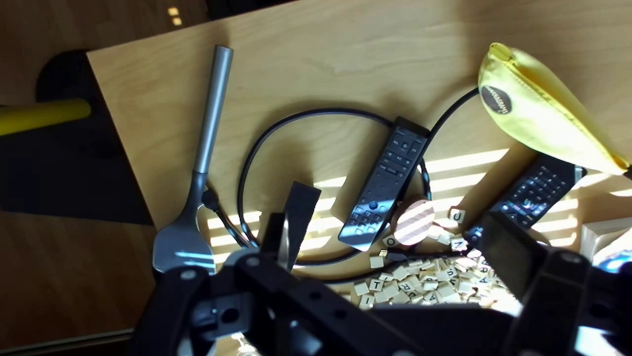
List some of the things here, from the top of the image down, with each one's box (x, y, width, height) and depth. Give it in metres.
- yellow zipper pouch: [478, 43, 152, 132], 0.393 m
- gray spatula: [153, 45, 80, 229], 0.494 m
- yellow pole: [0, 99, 91, 36], 0.877 m
- black remote control: [338, 117, 92, 134], 0.458 m
- black remote control: [464, 153, 123, 93], 0.455 m

